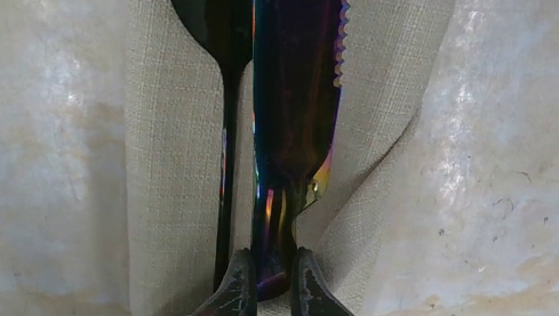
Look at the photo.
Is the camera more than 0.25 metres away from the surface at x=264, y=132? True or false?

False.

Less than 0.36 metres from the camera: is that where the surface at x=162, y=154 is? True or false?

True.

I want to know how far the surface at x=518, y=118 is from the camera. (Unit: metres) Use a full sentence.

From the lens, the surface at x=518, y=118 is about 0.156 metres away.

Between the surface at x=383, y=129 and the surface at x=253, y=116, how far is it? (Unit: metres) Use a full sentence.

Going straight from the surface at x=253, y=116 to the surface at x=383, y=129 covers 0.042 metres.

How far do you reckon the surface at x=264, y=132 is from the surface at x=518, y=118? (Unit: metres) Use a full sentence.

From the surface at x=264, y=132 to the surface at x=518, y=118 it is 0.081 metres.

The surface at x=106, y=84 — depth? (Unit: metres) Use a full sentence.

The distance from the camera to the surface at x=106, y=84 is 0.166 metres.

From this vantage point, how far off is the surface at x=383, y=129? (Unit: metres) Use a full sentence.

The surface at x=383, y=129 sits 0.158 metres from the camera.

